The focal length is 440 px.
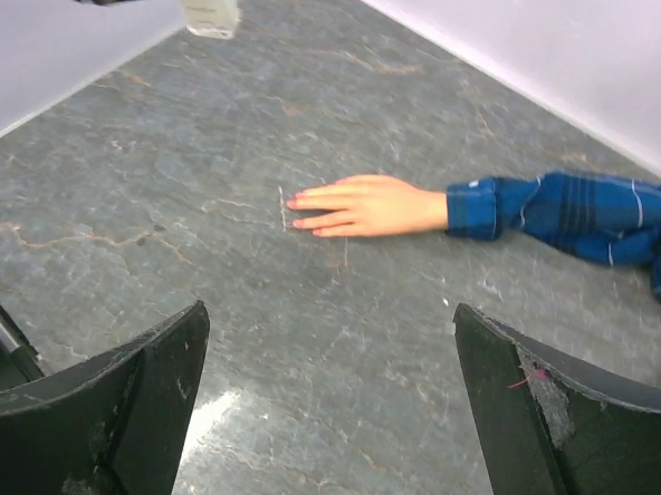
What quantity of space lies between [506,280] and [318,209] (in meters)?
0.24

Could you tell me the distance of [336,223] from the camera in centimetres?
52.5

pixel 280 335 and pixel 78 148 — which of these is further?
pixel 78 148

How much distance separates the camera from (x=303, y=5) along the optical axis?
749 mm

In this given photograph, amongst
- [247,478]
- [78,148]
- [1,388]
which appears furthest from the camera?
[78,148]

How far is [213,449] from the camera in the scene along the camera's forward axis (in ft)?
1.40

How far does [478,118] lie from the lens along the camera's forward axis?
630mm

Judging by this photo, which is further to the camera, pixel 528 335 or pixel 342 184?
pixel 342 184

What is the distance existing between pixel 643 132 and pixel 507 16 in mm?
250

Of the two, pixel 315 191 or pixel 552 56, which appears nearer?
pixel 315 191

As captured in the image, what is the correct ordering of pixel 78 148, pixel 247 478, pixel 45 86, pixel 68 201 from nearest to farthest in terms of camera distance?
pixel 247 478 → pixel 68 201 → pixel 78 148 → pixel 45 86

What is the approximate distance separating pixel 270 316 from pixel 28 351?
0.26m

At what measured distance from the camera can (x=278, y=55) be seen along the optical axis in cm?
69.0

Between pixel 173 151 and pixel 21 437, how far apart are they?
58.6 cm

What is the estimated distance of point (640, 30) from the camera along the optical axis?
52.2cm

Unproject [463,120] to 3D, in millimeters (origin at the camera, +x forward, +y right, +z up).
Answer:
(628, 193, 183)

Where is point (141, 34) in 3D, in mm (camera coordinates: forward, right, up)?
(727, -314, 354)

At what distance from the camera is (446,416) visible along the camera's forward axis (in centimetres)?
44.0

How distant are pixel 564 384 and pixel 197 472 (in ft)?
1.39

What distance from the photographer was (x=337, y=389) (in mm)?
453

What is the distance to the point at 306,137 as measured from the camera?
24.04 inches

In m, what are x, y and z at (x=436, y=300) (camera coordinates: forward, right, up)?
(0.500, 0.121, -0.061)

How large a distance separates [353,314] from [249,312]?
117 mm
